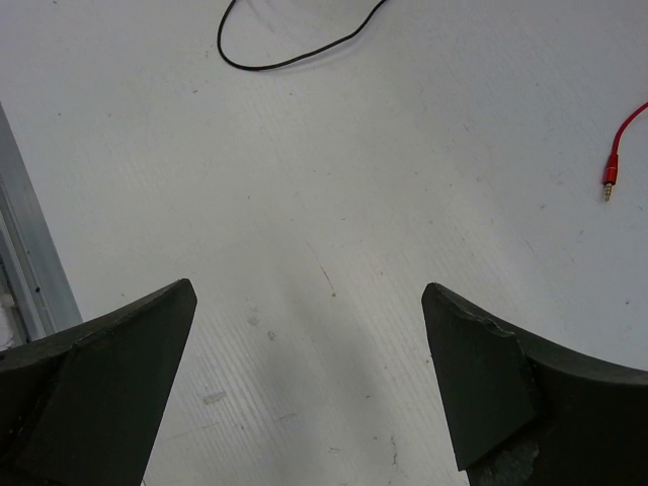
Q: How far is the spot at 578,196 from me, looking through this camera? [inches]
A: Looks like 10.9 in.
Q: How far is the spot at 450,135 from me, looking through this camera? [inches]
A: Looks like 11.3 in.
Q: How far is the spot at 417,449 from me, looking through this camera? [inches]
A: Looks like 9.4 in.
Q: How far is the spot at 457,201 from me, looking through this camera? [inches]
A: Looks like 10.9 in.
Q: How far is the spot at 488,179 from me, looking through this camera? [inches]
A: Looks like 11.0 in.
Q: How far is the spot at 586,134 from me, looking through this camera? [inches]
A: Looks like 11.3 in.
